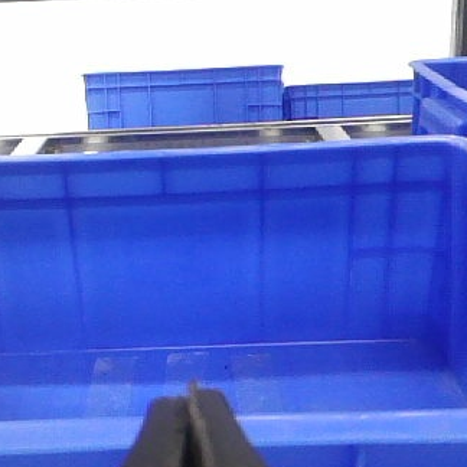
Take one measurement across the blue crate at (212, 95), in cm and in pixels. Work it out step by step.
Physical size ≈ 42.4 cm
Opposite edges: (86, 101), (281, 92)
Apparent size = sqrt((281 - 86)^2 + (101 - 92)^2) = 195 px
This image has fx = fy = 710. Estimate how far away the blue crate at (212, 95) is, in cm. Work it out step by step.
Distance = focal length * physical size / apparent size = 710 * 42.4 / 195 = 154.4 cm
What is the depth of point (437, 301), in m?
0.527
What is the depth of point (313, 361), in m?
0.535
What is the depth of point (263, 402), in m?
0.492
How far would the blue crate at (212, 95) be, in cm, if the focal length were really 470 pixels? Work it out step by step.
Distance = focal length * physical size / apparent size = 470 * 42.4 / 195 = 102.2 cm
